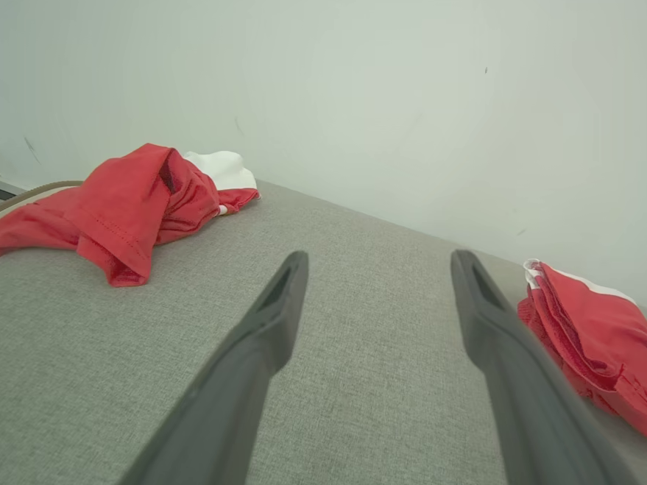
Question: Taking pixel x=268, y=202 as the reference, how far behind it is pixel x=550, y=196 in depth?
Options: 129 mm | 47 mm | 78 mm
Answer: 129 mm

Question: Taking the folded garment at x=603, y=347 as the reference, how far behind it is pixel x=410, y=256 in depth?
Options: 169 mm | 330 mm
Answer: 169 mm

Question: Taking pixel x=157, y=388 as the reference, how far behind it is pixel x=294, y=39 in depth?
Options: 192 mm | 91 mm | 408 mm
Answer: 408 mm

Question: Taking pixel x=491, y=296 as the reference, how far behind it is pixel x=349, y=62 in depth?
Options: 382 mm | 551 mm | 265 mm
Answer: 551 mm

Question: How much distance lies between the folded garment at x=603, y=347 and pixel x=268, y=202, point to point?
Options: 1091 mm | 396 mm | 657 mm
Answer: 396 mm

